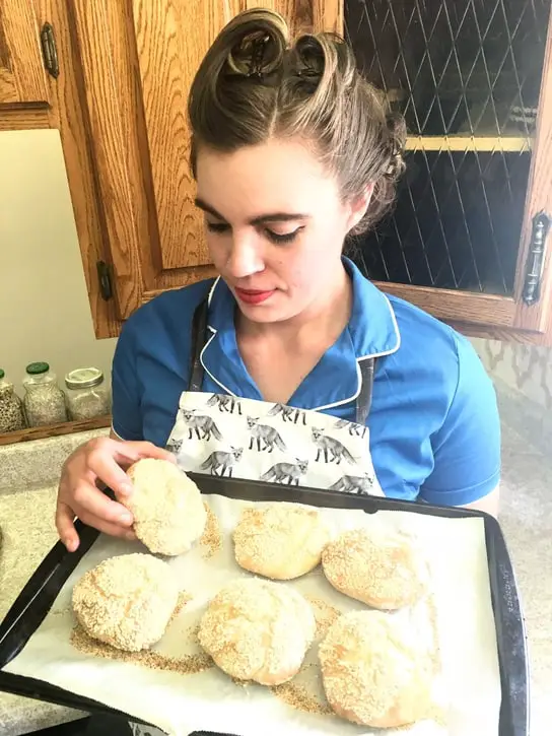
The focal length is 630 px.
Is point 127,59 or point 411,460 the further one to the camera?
point 127,59

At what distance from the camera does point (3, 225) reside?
1601 millimetres

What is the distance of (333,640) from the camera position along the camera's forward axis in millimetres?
656

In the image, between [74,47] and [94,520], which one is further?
[74,47]

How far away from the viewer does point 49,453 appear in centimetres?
143

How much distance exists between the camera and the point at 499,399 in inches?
65.2

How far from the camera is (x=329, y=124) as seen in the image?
2.58 feet

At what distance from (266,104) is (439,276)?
0.70 meters

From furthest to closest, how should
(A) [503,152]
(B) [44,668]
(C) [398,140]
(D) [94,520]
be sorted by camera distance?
(A) [503,152] > (C) [398,140] > (D) [94,520] > (B) [44,668]

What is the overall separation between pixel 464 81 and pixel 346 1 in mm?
279

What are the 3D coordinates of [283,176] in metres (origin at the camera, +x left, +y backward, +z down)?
(-0.01, -0.75, -0.23)

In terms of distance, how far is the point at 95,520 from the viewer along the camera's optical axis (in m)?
0.77

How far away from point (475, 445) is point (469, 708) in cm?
40

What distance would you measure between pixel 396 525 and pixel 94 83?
0.92 metres

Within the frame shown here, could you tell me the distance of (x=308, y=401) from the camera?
2.90 ft

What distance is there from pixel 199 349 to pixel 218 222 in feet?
0.73

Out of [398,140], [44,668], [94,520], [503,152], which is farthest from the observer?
[503,152]

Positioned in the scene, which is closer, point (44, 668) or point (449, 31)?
point (44, 668)

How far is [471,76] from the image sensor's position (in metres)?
1.21

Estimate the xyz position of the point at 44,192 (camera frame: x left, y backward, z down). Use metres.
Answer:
(0.60, -1.61, -0.45)

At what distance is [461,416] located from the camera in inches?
35.2

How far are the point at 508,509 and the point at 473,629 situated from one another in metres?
0.72

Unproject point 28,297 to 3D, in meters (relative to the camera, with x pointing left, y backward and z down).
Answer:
(0.68, -1.71, -0.19)
